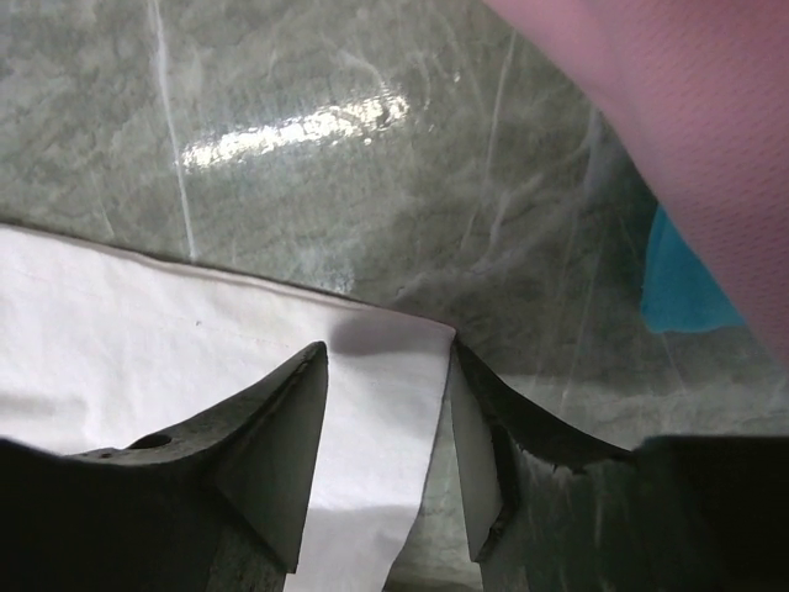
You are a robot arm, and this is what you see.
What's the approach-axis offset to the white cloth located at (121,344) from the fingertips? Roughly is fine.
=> 0.02 meters
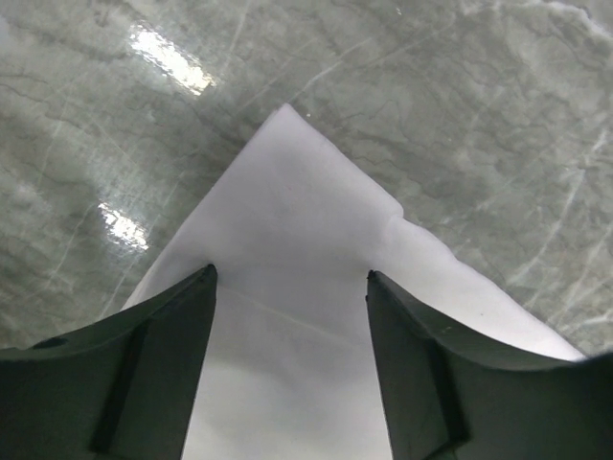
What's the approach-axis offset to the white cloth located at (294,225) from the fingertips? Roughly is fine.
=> 0.02 meters
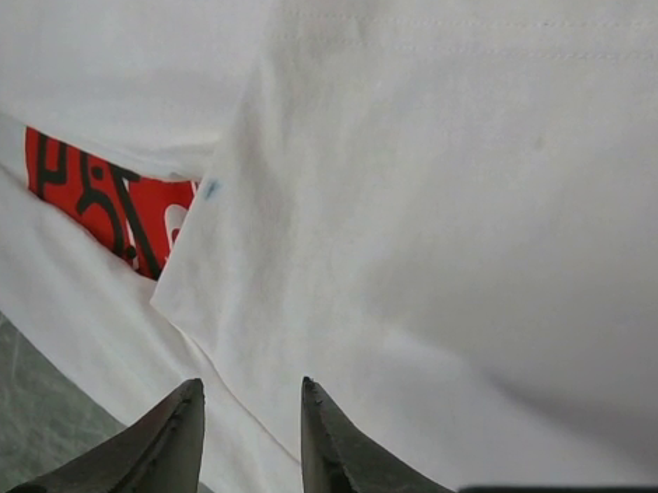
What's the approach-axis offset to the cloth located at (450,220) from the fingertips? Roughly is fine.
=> 0.05 meters
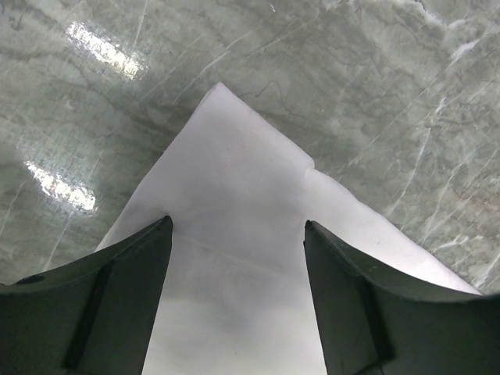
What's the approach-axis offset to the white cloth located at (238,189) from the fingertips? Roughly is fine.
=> 0.02 meters
